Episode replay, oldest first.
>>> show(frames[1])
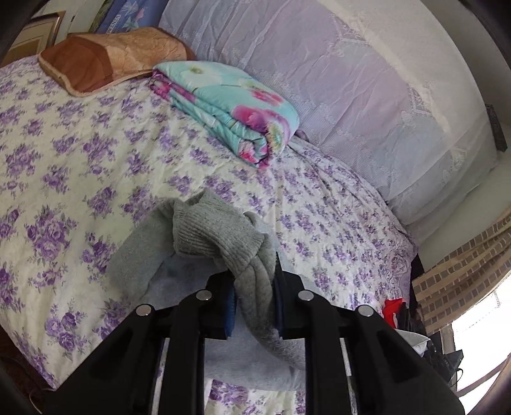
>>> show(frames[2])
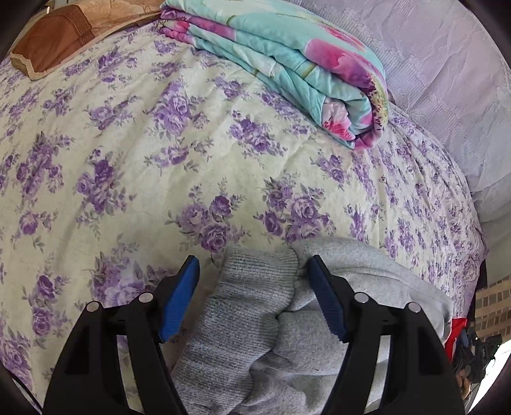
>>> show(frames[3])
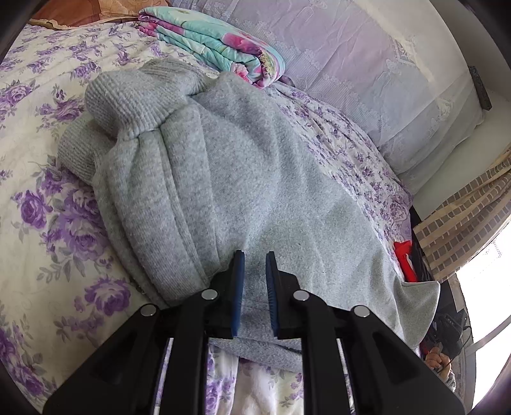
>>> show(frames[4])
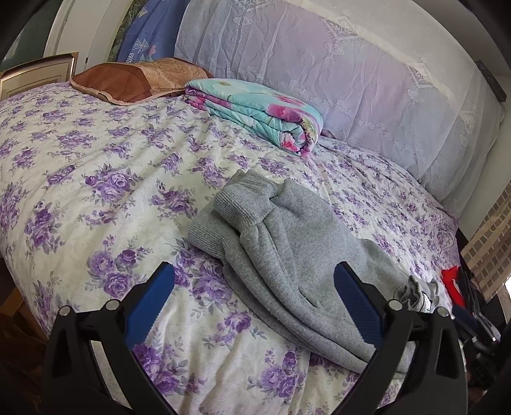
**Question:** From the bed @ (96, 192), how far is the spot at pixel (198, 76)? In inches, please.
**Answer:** 29.3 inches

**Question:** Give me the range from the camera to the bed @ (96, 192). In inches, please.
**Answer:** 6.0 inches

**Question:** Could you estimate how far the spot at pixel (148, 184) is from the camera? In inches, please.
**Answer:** 7.5 inches

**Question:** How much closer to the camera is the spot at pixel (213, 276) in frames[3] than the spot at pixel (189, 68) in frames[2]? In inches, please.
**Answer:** 3.6 inches

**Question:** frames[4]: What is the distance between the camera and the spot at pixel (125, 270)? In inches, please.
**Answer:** 4.8 inches

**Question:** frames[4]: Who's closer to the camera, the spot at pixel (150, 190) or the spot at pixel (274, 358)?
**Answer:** the spot at pixel (274, 358)

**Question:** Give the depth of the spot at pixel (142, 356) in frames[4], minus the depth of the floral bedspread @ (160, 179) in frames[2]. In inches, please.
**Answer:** -1.9 inches

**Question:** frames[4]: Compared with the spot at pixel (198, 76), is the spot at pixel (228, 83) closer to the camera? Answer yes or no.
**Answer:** yes

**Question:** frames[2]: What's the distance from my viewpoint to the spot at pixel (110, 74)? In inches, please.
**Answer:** 5.5 inches

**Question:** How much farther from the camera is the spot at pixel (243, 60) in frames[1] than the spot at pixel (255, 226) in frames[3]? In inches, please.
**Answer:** 20.8 inches

